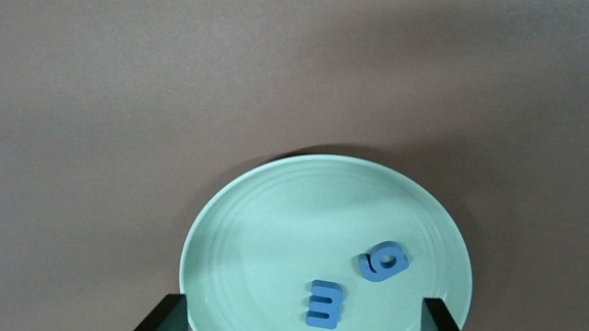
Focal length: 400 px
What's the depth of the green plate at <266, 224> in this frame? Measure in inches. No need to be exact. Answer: Roughly 11 in from the viewpoint.
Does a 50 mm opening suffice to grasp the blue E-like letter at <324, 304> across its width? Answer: Yes.
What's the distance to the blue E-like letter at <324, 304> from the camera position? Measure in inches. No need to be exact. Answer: It's 11 in away.
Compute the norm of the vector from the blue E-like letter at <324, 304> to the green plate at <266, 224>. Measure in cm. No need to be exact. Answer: About 7 cm, straight-line.
